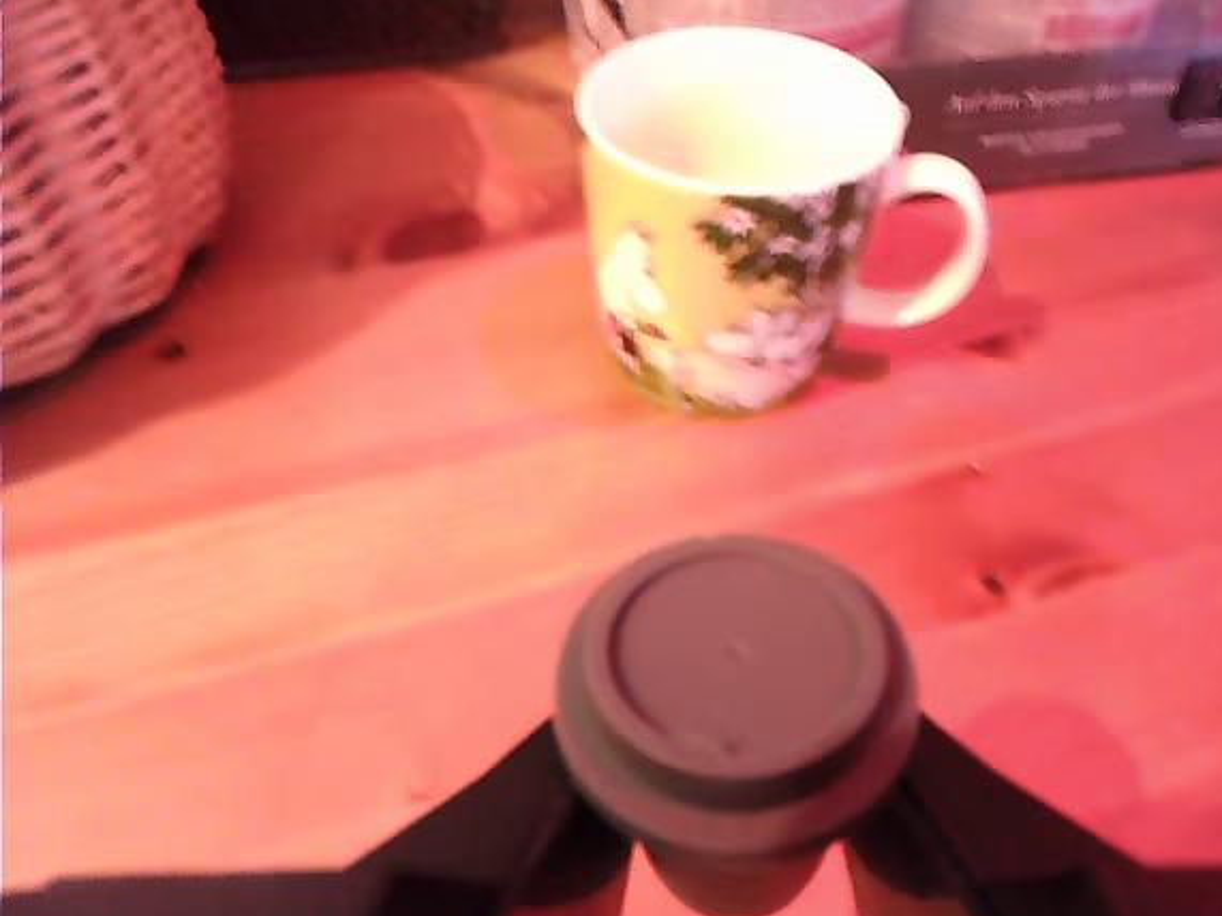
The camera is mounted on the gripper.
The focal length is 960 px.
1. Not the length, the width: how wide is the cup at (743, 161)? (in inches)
4.0 in
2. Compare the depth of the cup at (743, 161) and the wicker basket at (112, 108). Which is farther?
the cup
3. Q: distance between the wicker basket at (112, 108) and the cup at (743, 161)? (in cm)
16.8 cm
